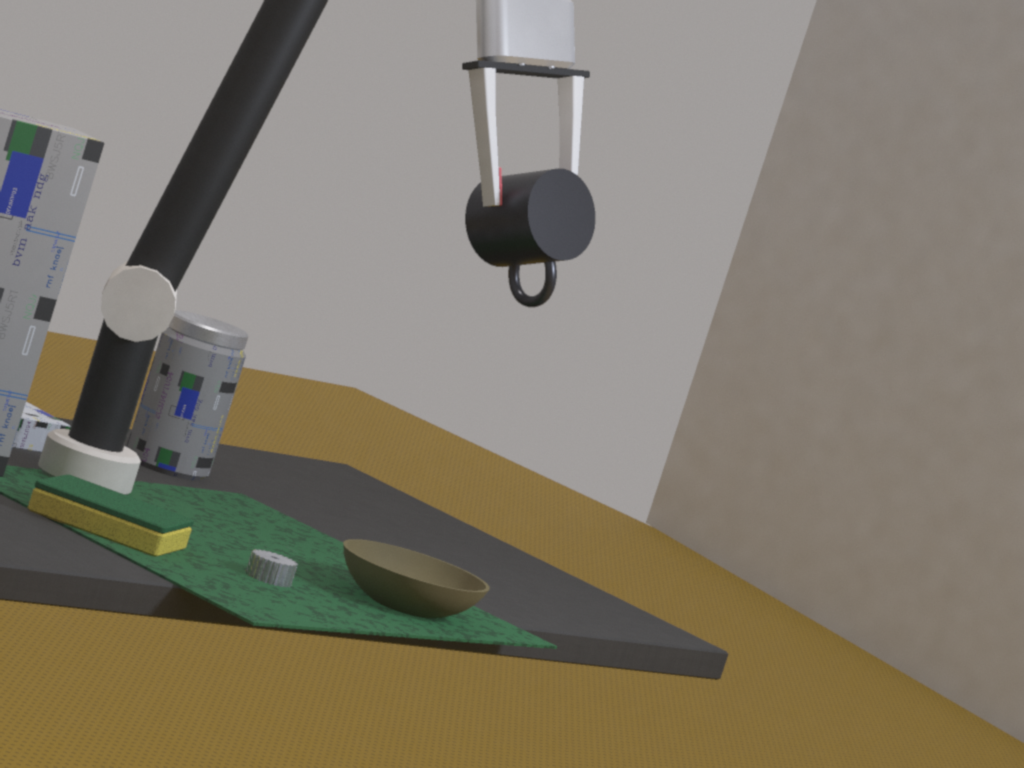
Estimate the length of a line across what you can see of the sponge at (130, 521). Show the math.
Physical size ≈ 12.8 cm
Opposite edges: (35, 487), (186, 542)
Size in the image = √((186 − 35)² + (542 − 487)²) = 161 px
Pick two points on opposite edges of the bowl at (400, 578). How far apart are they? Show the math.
Physical size ≈ 11.0 cm
Opposite edges: (345, 560), (474, 603)
Size in the image = √((474 − 345)² + (603 − 560)²) = 136 px
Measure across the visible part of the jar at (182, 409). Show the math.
Physical size ≈ 14.6 cm
Opposite edges: (163, 473), (211, 318)
Size in the image = √((211 − 163)² + (473 − 318)²) = 162 px
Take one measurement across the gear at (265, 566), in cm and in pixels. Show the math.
Physical size ≈ 3.7 cm
Opposite edges: (249, 561), (293, 575)
Size in the image = √((293 − 249)² + (575 − 561)²) = 46 px
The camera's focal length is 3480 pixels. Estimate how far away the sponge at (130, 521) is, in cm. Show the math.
Distance = focal length × physical size ÷ size in the image = 3480 × 12.8 ÷ 161 = 276.7 cm
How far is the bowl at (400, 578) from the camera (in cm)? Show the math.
Distance = focal length × physical size ÷ size in the image = 3480 × 11.0 ÷ 136 = 281.5 cm
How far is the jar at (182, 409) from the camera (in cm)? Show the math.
Distance = focal length × physical size ÷ size in the image = 3480 × 14.6 ÷ 162 = 313.6 cm
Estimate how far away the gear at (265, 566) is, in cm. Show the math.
Distance = focal length × physical size ÷ size in the image = 3480 × 3.7 ÷ 46 = 279.9 cm
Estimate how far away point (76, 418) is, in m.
2.928
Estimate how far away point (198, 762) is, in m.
4.894
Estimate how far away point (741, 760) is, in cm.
608.8
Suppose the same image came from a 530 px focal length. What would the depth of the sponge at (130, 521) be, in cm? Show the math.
Distance = focal length × physical size ÷ size in the image = 530 × 12.8 ÷ 161 = 42.1 cm
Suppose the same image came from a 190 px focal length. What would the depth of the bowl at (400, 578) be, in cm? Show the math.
Distance = focal length × physical size ÷ size in the image = 190 × 11.0 ÷ 136 = 15.4 cm
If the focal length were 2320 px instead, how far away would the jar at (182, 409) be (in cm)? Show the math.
Distance = focal length × physical size ÷ size in the image = 2320 × 14.6 ÷ 162 = 209.1 cm
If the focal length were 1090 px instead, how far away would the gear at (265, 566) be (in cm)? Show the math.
Distance = focal length × physical size ÷ size in the image = 1090 × 3.7 ÷ 46 = 87.7 cm
